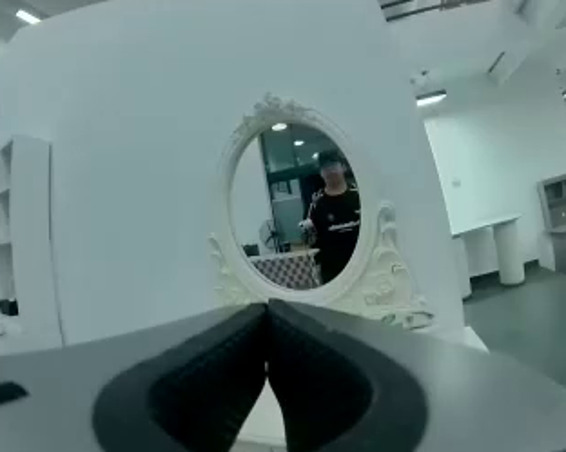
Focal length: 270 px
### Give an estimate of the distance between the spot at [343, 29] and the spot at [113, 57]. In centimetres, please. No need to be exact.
126 centimetres

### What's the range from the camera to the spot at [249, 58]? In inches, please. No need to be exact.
36 inches

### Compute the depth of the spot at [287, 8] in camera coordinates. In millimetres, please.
861 millimetres

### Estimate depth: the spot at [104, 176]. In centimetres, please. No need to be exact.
120 centimetres

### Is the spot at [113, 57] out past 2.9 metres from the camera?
No

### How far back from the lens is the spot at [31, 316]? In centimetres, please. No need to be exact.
123 centimetres

